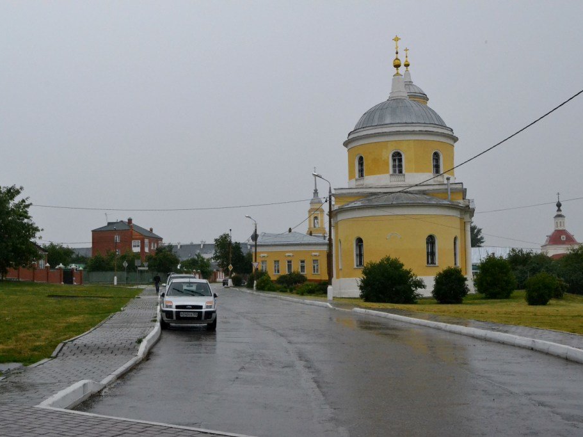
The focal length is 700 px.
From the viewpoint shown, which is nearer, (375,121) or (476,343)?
(476,343)

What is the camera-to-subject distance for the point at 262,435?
6.98 metres

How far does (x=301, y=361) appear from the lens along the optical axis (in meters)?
12.7

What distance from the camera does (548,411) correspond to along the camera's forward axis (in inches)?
323

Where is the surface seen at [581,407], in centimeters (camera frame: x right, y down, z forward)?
(349, 227, 846)

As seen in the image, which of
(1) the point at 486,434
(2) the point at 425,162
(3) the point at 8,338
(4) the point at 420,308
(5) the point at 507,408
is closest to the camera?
(1) the point at 486,434

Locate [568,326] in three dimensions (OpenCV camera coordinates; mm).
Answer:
(7416, 2894, 18827)

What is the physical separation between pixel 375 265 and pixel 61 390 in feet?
95.3

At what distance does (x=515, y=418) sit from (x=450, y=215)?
130 ft

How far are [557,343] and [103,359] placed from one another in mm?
8785

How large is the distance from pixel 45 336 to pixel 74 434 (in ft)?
33.7

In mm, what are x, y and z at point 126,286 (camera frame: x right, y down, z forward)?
(-15295, 6344, 65286)

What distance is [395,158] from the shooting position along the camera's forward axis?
49.3 metres

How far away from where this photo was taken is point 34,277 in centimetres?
6018

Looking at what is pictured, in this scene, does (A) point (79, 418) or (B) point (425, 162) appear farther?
(B) point (425, 162)

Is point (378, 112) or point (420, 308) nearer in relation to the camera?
point (420, 308)

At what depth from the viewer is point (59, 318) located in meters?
22.0

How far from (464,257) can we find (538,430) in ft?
142

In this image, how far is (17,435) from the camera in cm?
642

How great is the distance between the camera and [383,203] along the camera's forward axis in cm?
4592

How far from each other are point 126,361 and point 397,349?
18.2 ft

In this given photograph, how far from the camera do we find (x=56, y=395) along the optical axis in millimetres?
8303

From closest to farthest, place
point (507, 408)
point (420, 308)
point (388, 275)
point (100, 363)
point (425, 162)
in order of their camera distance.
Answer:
point (507, 408)
point (100, 363)
point (420, 308)
point (388, 275)
point (425, 162)
